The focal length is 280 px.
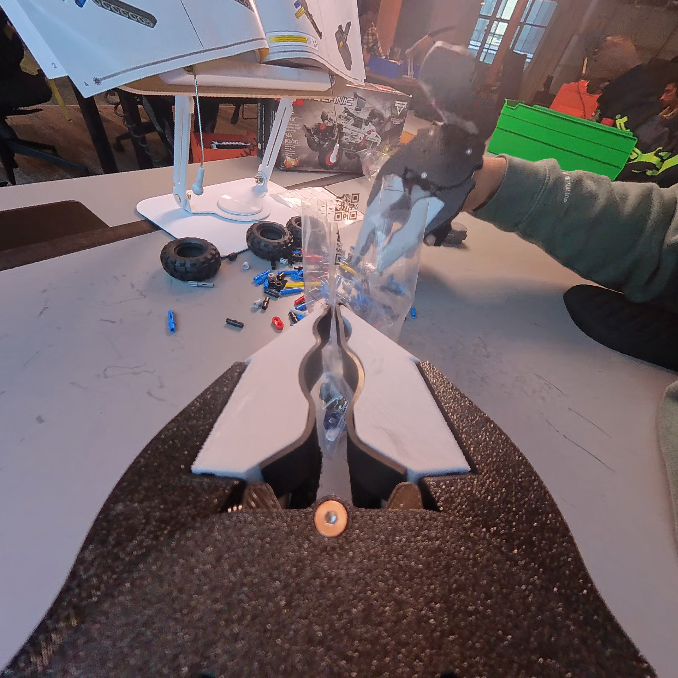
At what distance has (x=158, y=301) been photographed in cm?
27.1

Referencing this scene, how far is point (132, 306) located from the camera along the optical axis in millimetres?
260

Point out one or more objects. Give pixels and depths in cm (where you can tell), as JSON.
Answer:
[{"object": "clear plastic bag", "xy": [359, 274]}, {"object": "grey table", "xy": [110, 367], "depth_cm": 21.6}]

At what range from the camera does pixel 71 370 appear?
0.685 ft

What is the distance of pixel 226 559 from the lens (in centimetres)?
4.7

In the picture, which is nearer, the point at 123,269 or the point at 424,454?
the point at 424,454

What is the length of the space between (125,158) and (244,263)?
252.2cm

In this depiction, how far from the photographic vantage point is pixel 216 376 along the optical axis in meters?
0.228

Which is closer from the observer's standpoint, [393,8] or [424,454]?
[424,454]

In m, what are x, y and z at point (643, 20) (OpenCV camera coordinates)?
(3.989, -4.174, 3.726)

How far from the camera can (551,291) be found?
421mm

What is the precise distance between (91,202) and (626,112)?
184.9 cm

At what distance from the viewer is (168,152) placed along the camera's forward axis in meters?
2.062

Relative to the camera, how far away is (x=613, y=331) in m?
0.343

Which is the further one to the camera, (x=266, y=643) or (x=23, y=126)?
(x=23, y=126)

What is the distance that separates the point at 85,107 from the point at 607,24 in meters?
6.258

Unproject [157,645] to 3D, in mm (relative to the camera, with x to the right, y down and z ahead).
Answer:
(-25, 42, 39)

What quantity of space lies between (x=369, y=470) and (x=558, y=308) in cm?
43.8
